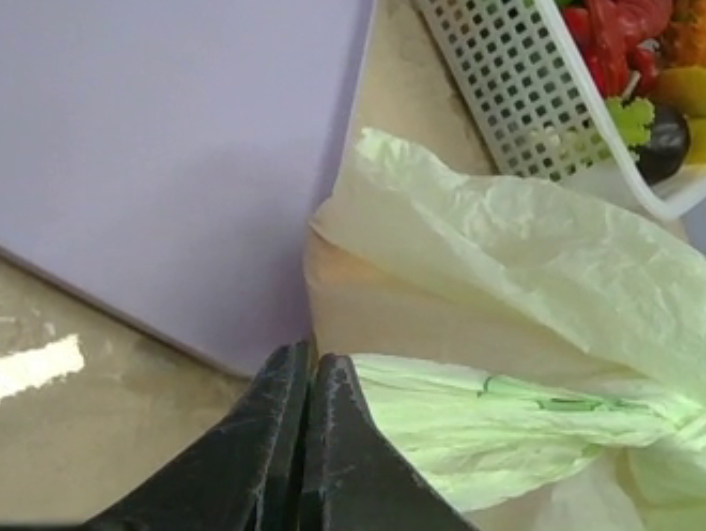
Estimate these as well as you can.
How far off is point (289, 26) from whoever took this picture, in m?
About 0.472 meters.

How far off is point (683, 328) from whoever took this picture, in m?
About 0.274 meters.

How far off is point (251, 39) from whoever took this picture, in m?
About 0.447 meters.

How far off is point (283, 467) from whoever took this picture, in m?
About 0.094 meters.

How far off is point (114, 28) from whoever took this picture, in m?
About 0.384 meters.

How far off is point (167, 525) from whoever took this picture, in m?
About 0.076 meters.

